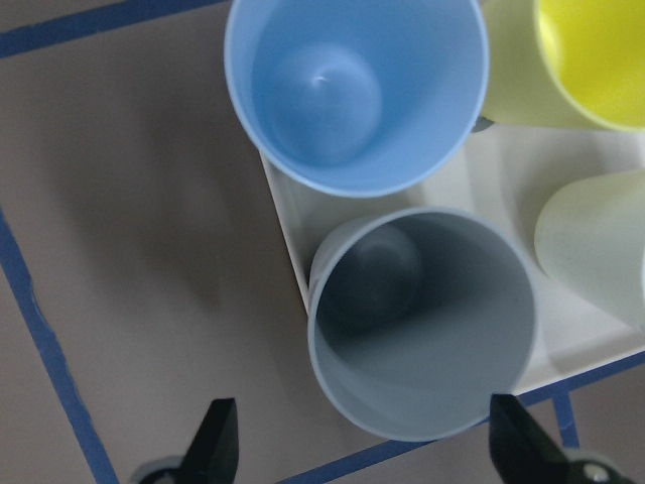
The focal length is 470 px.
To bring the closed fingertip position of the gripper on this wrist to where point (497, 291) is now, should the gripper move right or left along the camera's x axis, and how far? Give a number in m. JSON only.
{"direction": "right", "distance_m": 0.051}

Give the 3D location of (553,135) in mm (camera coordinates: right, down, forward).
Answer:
(112, -53, 229)

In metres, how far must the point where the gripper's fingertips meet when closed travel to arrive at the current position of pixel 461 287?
0.068

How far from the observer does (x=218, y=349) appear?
0.730 feet

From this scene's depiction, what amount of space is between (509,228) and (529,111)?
3.14 inches

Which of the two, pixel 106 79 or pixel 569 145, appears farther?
pixel 569 145

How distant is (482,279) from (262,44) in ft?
0.389

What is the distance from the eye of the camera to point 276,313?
224mm

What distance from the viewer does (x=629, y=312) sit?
0.164 meters

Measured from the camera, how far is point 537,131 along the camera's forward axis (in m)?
0.228

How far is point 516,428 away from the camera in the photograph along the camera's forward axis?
0.126 metres

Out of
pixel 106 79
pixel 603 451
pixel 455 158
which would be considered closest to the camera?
pixel 106 79

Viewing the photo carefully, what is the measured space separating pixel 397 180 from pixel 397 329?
0.098 meters

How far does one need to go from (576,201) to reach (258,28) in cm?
15.0

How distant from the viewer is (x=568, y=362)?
0.249 meters

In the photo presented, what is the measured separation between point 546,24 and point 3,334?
28.2 centimetres

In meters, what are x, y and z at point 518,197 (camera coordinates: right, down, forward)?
(0.096, -0.023, 0.232)

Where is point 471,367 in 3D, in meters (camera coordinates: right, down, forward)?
(0.054, 0.046, 0.173)

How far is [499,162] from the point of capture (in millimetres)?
228

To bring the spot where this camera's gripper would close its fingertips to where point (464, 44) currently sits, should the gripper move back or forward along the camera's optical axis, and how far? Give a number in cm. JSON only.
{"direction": "back", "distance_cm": 2.1}

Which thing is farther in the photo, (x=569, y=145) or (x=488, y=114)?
(x=569, y=145)

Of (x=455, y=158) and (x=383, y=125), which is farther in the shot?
(x=455, y=158)

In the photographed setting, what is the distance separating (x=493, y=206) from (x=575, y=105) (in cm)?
9.3

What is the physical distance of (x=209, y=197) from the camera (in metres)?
0.212

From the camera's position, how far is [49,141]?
0.199 meters

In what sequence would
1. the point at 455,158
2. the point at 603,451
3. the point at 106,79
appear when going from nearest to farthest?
the point at 106,79 < the point at 455,158 < the point at 603,451

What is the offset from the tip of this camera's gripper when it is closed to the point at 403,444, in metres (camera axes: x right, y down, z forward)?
(0.028, 0.047, 0.083)
